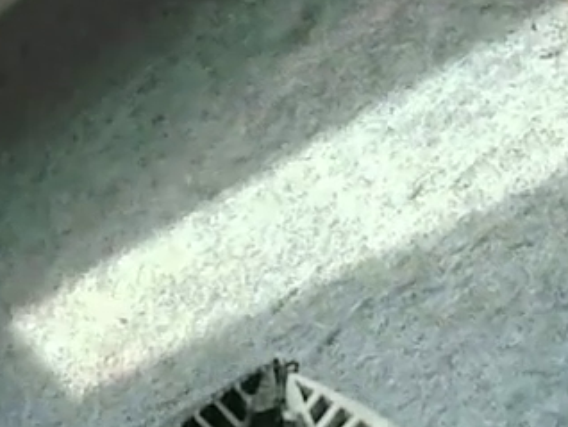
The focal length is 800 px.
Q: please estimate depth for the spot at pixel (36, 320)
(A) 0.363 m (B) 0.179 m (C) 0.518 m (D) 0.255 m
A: (A) 0.363 m
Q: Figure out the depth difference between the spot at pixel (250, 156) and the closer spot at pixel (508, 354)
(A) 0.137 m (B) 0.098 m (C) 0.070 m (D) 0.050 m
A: (B) 0.098 m
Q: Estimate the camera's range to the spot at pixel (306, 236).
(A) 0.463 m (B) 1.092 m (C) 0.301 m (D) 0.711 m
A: (C) 0.301 m
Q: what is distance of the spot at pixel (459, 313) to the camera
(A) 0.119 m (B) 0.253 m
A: (B) 0.253 m
